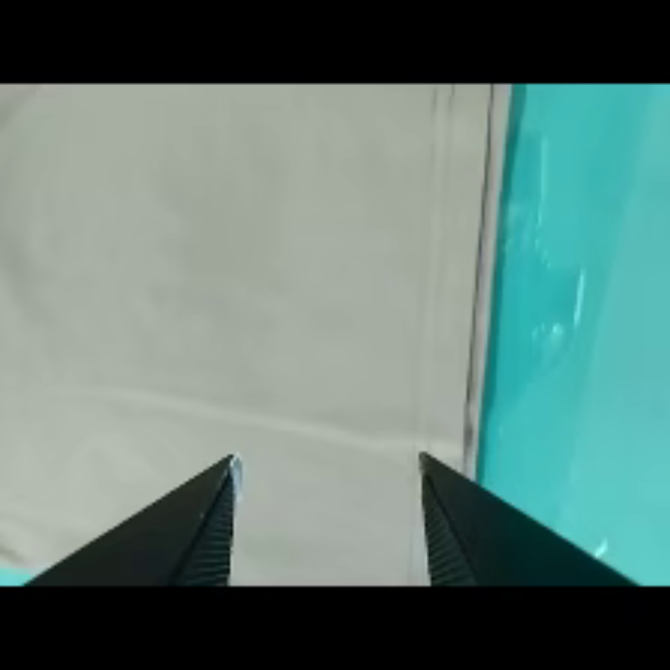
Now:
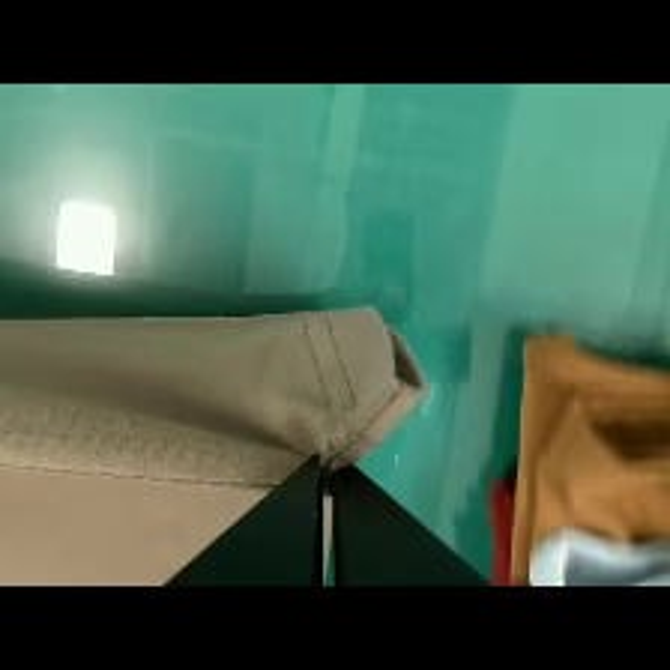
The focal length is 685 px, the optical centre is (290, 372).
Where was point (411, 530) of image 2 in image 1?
on the gripper
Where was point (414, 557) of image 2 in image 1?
on the gripper
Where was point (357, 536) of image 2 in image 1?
on the gripper
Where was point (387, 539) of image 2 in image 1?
on the gripper
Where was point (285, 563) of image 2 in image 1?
on the gripper
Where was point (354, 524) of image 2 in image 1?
on the gripper
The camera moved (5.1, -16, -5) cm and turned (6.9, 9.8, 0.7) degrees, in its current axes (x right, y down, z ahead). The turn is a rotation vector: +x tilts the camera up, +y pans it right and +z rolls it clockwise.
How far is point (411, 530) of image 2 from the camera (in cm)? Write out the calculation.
Match in image 1: it moves with the camera, so can't triangulate
Depth ~ 12.5 cm
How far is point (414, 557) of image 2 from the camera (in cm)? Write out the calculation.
Match in image 1: it moves with the camera, so can't triangulate
Depth ~ 11.4 cm
